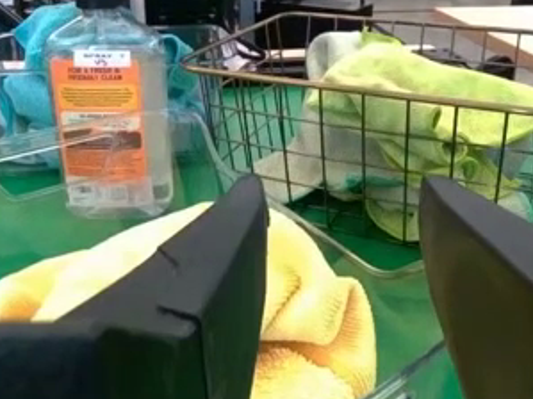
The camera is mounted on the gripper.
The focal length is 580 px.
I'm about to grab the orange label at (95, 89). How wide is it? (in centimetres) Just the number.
6
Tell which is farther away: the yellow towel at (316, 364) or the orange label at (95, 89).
orange label
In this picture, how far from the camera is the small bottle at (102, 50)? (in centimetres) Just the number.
40
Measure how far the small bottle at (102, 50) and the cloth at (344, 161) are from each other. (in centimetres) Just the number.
19
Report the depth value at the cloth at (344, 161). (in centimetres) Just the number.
40
